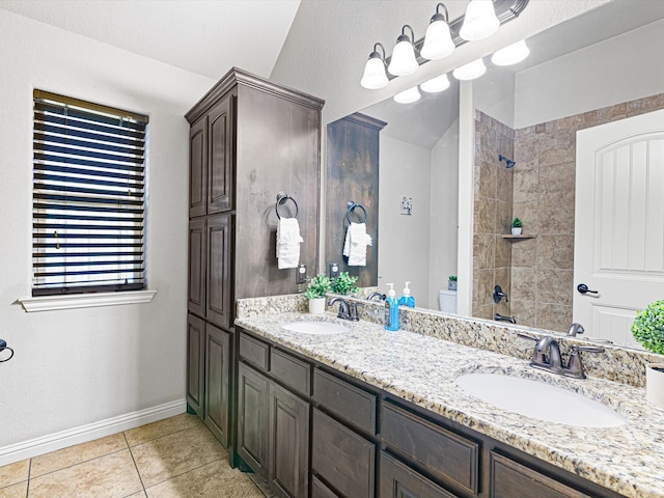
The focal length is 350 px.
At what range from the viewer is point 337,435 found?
1.27 m

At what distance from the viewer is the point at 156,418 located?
2586 millimetres

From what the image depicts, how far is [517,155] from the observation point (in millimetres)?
1350

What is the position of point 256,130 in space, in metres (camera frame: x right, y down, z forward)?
(-0.44, -0.70, 2.09)

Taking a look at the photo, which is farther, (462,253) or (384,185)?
(384,185)

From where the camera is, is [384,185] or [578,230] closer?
[578,230]

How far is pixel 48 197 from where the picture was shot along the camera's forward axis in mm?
2201

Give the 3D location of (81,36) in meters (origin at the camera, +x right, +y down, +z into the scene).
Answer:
(-1.60, -1.36, 2.26)

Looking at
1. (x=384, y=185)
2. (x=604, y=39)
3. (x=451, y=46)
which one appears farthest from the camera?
(x=384, y=185)

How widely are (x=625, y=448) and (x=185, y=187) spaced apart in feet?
9.05

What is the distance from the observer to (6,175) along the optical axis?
80.4 inches

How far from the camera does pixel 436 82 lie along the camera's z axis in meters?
1.72

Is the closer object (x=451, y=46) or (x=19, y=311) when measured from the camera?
(x=451, y=46)

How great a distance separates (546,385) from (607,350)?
0.21 m

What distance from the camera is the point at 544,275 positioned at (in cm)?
129

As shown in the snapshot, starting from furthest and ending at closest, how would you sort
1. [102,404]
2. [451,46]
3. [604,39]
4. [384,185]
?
[102,404] > [384,185] > [451,46] > [604,39]

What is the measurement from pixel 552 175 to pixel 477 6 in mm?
732

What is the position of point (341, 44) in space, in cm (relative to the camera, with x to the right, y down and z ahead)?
(6, -130, 225)

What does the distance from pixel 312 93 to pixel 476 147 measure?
1.38 meters

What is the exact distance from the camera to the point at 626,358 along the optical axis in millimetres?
1053

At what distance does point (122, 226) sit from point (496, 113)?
94.2 inches

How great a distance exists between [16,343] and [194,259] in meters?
1.10

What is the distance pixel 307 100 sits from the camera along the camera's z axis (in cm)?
231
